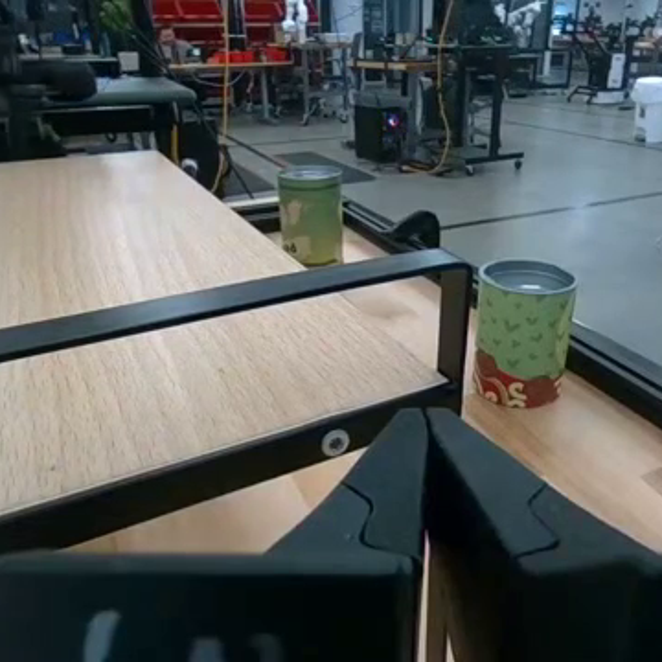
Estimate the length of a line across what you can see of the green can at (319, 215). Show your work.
Physical span ≈ 6.5 cm
Opposite edges: (280, 217), (341, 215)
Apparent span = √((341 − 280)² + (217 − 215)²) = 61 px
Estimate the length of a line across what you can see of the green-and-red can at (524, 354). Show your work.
Physical span ≈ 9.9 cm
Opposite edges: (523, 407), (527, 260)
Apparent span = √((527 − 523)² + (407 − 260)²) = 147 px
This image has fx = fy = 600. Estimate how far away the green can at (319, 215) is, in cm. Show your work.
Distance = focal length × physical span / apparent span = 600 × 6.5 / 61 = 63.9 cm
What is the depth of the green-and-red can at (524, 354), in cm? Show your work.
Distance = focal length × physical span / apparent span = 600 × 9.9 / 147 = 40.4 cm
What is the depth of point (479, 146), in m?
5.71
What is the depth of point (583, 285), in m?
3.07
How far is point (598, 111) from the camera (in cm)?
659.9
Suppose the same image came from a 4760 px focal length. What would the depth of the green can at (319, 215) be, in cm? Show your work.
Distance = focal length × physical span / apparent span = 4760 × 6.5 / 61 = 507.2 cm
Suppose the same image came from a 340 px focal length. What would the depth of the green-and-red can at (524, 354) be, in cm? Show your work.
Distance = focal length × physical span / apparent span = 340 × 9.9 / 147 = 22.9 cm
